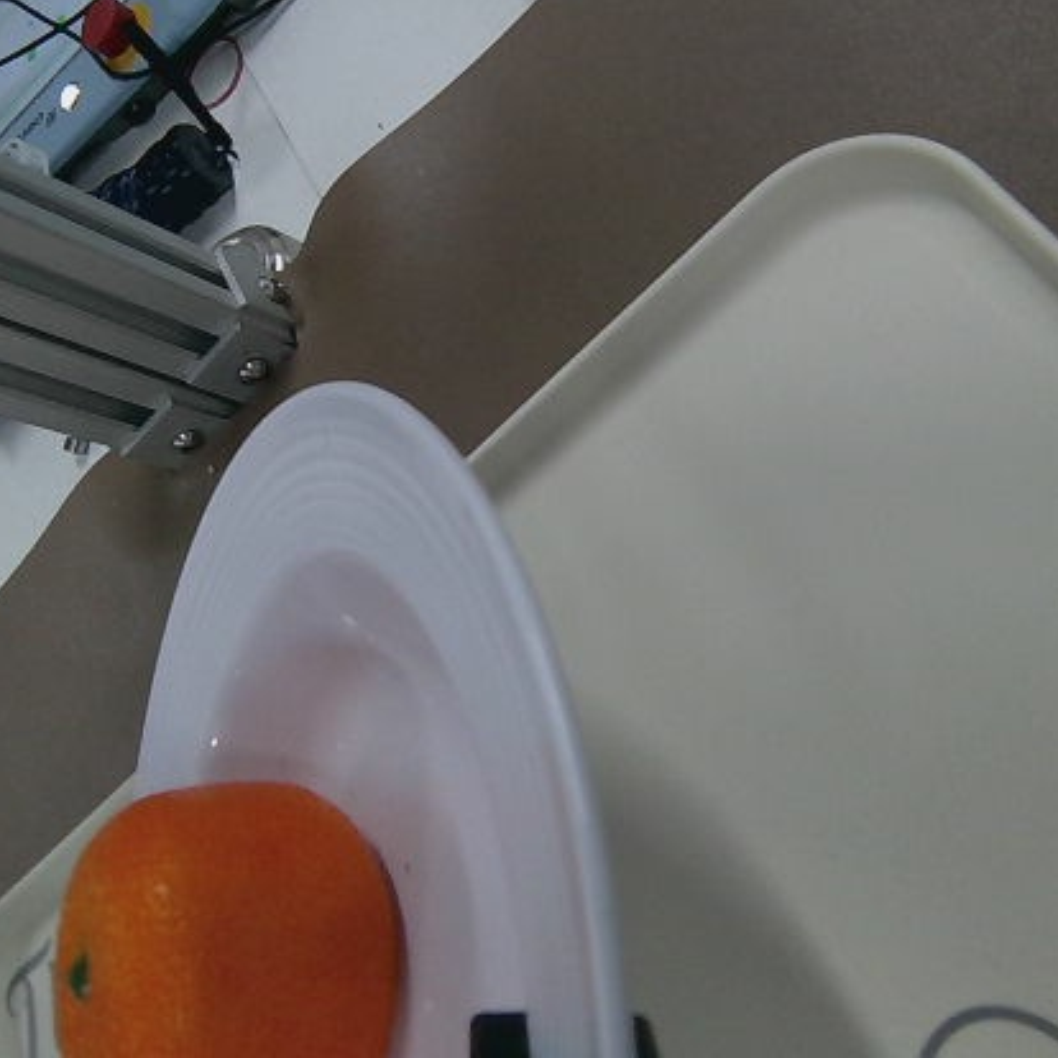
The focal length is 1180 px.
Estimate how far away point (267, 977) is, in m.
0.196
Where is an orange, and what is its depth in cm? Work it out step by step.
Pixel: (226, 923)
Opposite edges: (60, 920), (402, 920)
Apparent size = 402 − 60 = 342 px
Actual size ≈ 5.9 cm
Distance = focal length × actual size / apparent size = 1180 × 5.9 / 342 = 20.4 cm
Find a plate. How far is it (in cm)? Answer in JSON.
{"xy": [384, 678], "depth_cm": 21.6}
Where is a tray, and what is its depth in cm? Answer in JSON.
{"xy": [872, 599], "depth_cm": 23.8}
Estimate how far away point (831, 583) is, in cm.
24.4
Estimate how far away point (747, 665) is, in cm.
25.1
